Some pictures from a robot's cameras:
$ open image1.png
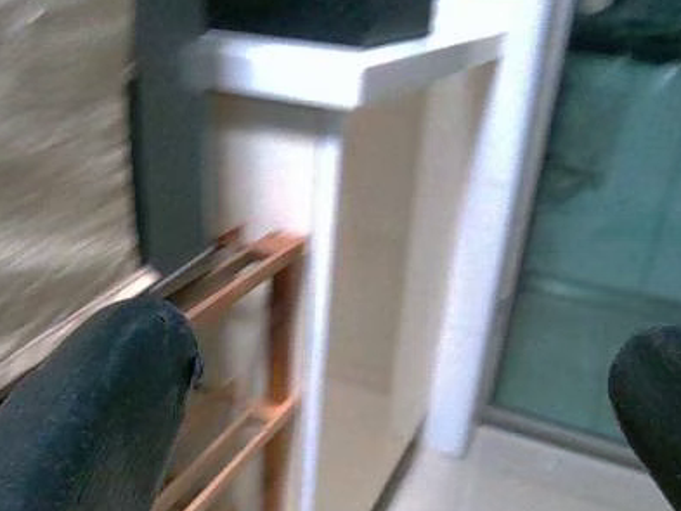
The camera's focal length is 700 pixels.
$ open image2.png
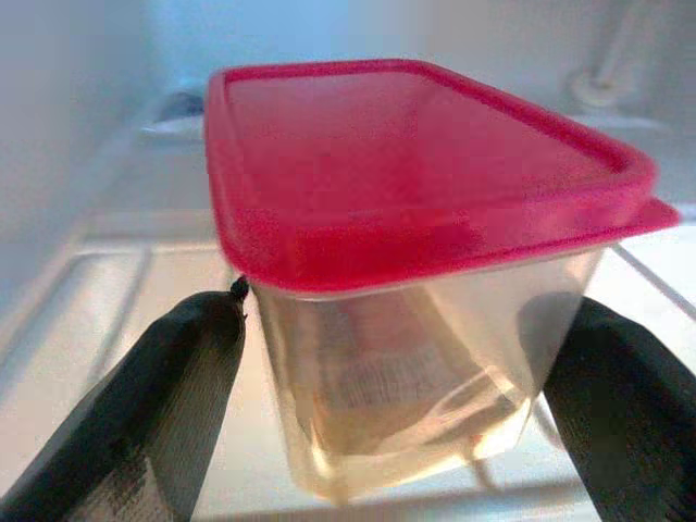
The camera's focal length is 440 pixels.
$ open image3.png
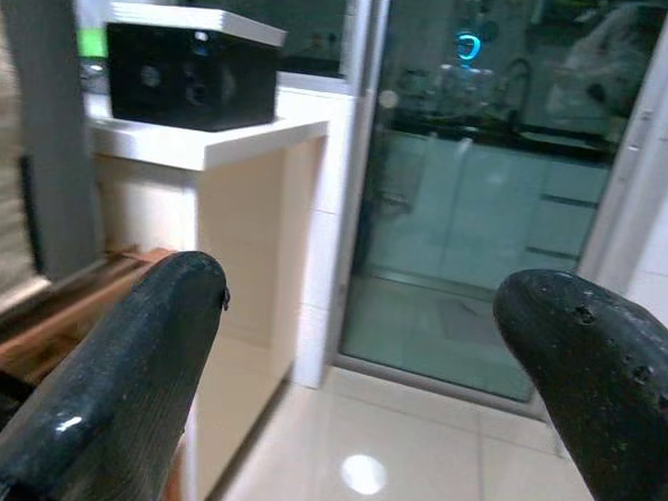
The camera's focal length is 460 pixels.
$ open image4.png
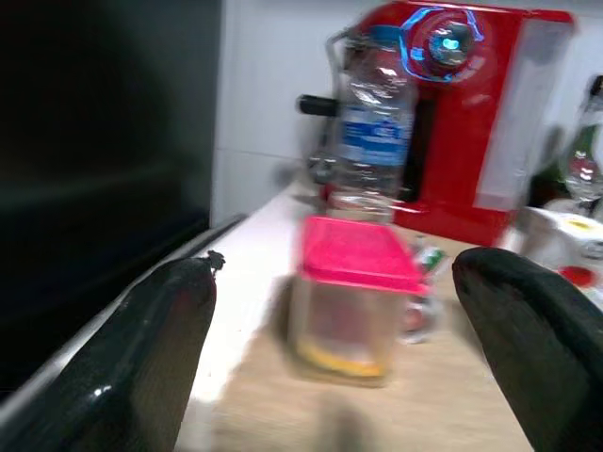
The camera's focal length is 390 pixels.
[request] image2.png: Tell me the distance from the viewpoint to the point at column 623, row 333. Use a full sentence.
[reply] In camera coordinates, the point at column 623, row 333 has a depth of 7.3 cm.
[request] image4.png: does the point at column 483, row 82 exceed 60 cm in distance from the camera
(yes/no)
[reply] No.
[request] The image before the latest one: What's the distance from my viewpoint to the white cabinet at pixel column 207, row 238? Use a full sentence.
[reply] From the lens, the white cabinet at pixel column 207, row 238 is about 66.0 cm away.
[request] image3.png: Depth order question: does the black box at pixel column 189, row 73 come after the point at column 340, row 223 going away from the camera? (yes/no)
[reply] No.
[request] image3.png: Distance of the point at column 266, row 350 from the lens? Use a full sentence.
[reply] The distance from the camera to the point at column 266, row 350 is 100.9 cm.
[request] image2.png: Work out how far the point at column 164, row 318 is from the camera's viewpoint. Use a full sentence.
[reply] Measured from the camera, the point at column 164, row 318 is 7.8 cm away.
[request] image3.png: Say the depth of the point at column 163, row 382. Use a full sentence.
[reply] The scene depth at the point at column 163, row 382 is 7.0 cm.
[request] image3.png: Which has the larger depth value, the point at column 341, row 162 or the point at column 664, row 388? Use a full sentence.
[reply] Of the point at column 341, row 162 and the point at column 664, row 388, the camera is farther from the point at column 341, row 162.
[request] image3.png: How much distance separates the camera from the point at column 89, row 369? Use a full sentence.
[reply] Seen from the camera, the point at column 89, row 369 lies at a depth of 6.0 cm.
